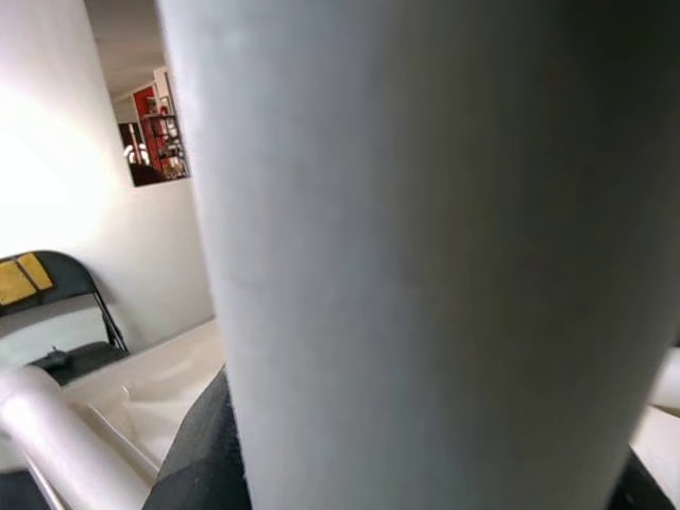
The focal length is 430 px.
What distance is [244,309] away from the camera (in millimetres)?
76

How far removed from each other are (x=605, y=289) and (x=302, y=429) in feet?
0.183

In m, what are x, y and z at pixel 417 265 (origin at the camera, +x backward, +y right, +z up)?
(-0.065, 0.012, -0.002)

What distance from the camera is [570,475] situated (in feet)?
0.253

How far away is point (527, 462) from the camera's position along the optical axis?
0.075m

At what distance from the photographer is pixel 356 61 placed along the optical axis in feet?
0.198

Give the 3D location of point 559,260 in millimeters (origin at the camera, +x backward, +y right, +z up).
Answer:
(-65, 33, -1)

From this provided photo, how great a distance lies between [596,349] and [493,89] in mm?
45

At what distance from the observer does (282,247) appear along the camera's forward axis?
0.226ft

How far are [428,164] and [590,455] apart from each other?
0.061 m

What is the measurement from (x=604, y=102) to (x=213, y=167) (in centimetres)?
6.0

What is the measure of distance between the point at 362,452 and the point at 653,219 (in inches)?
2.39

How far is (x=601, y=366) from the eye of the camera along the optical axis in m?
0.071

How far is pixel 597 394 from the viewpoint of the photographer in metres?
0.073

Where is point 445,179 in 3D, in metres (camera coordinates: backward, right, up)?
(-0.062, 0.016, 0.011)

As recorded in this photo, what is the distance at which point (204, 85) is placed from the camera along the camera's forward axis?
6.7 cm

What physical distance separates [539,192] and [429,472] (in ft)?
0.166

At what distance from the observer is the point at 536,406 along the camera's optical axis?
72mm
